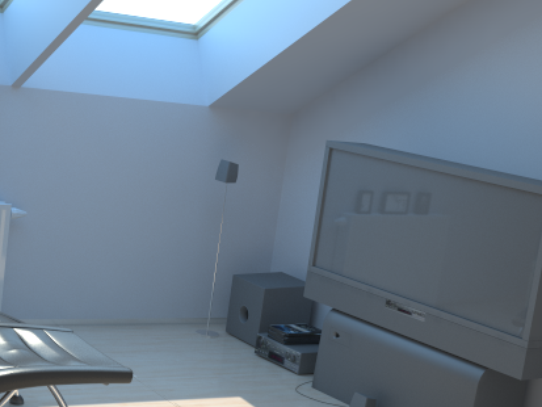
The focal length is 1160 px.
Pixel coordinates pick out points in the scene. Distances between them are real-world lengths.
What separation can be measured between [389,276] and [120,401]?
1634 millimetres

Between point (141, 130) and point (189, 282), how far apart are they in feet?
3.72

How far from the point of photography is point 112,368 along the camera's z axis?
4207 millimetres

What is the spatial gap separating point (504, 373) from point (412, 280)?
0.79 m

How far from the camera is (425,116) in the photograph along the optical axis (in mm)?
7023

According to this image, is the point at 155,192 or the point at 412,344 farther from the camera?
the point at 155,192

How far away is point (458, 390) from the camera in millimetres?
5994

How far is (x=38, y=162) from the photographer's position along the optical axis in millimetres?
7207

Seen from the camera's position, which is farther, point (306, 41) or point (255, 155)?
point (255, 155)

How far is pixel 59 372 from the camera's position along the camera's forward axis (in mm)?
4042

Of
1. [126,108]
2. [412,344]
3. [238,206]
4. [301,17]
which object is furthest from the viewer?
[238,206]

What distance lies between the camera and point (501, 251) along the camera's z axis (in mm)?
5866

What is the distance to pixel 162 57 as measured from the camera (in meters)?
7.73

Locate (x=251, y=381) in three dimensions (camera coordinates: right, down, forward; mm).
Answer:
(-116, 1048, 6814)

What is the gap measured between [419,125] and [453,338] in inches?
60.5

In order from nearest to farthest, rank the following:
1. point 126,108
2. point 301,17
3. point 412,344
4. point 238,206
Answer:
point 412,344
point 301,17
point 126,108
point 238,206

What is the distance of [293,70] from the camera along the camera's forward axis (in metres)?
7.41

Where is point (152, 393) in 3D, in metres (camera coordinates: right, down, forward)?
(-0.65, 1.04, 6.31)

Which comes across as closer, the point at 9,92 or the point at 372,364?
the point at 372,364

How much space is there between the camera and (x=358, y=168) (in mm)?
6697

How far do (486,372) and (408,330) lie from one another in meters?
0.56

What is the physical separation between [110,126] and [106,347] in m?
1.41

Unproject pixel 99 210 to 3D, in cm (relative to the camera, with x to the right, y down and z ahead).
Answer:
(-111, 5, 750)
